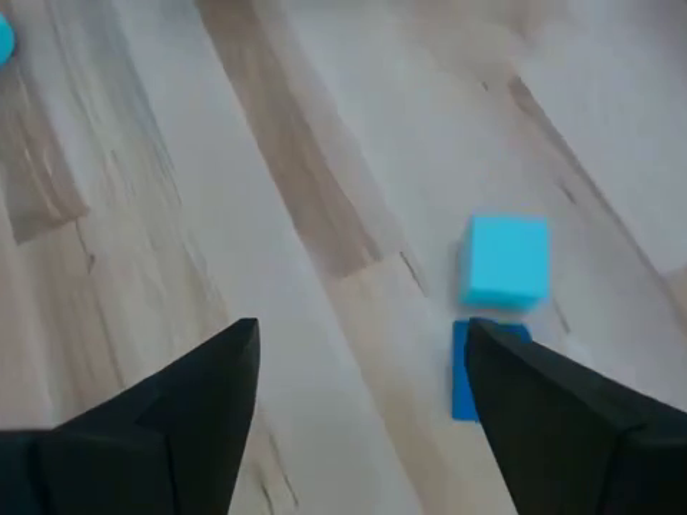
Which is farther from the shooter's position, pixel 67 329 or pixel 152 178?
pixel 152 178

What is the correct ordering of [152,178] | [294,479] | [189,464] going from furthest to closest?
[152,178], [294,479], [189,464]

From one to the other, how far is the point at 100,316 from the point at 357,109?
0.159 meters

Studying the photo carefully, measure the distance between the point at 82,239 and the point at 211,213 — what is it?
2.59 inches

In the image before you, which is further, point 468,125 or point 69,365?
point 468,125

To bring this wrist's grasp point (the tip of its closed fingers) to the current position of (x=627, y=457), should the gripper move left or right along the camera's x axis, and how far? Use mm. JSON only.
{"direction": "right", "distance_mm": 30}

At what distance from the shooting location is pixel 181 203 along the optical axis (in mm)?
225

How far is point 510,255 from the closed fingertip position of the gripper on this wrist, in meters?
0.093

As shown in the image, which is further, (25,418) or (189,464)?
(25,418)

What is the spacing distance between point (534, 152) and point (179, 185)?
0.172 m

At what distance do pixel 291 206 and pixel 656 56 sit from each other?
0.631 ft

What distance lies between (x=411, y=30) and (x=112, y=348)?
218 millimetres

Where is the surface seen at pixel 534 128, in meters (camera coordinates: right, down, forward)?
(0.091, -0.062, 0.226)

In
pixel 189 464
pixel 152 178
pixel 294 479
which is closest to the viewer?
pixel 189 464

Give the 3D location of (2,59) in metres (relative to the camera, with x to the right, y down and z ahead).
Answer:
(-0.195, -0.113, 0.255)

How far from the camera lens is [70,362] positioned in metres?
0.204

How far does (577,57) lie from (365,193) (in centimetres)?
12.7

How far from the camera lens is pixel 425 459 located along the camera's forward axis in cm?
18.5

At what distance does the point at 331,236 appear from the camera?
0.216 meters

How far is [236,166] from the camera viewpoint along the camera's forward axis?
9.03 inches

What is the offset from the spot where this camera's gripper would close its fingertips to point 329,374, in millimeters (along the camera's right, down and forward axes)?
(-11, 29, 88)

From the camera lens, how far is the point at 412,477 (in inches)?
7.21

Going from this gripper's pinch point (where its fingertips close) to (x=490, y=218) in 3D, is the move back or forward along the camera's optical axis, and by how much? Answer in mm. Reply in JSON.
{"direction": "forward", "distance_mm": 74}

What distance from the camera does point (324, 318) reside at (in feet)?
0.670

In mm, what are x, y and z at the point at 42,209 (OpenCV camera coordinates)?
(-154, -24, 229)

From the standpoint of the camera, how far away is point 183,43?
0.255 metres

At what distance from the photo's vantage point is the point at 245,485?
0.607 feet
